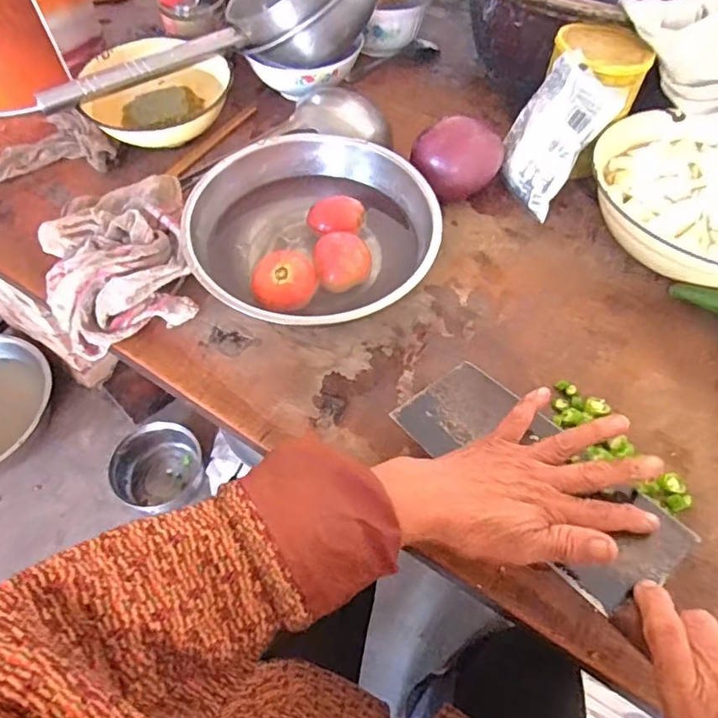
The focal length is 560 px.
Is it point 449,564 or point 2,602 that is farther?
point 449,564

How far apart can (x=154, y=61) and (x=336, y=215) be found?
10.98 inches

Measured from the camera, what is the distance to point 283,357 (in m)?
0.525

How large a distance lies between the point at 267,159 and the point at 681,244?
0.418 metres

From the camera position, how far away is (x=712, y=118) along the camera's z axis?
2.019 feet

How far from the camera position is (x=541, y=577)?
42.1 cm

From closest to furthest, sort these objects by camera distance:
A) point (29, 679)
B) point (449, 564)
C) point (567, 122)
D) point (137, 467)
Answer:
point (29, 679) → point (449, 564) → point (567, 122) → point (137, 467)

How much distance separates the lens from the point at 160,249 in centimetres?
55.1

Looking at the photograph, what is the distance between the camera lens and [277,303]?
0.510 m

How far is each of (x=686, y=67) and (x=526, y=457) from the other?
47.8 centimetres

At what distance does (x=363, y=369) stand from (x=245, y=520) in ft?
0.804

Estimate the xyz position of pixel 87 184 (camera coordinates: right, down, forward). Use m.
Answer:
(-0.316, -0.203, 0.647)

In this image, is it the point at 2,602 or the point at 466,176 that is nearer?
the point at 2,602

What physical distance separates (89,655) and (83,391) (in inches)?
41.23

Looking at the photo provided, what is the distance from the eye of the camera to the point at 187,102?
2.328ft

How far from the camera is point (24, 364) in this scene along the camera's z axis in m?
1.238

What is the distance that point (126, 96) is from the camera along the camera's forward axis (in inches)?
26.27

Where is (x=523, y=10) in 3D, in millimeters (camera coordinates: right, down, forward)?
(190, -403, 643)

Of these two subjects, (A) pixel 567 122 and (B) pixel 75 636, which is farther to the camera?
(A) pixel 567 122

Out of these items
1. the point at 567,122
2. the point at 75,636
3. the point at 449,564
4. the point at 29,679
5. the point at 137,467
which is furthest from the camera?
the point at 137,467

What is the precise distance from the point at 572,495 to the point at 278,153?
1.434 ft

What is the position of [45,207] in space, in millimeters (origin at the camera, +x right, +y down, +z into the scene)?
(-351, -170, 624)

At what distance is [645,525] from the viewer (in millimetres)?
362
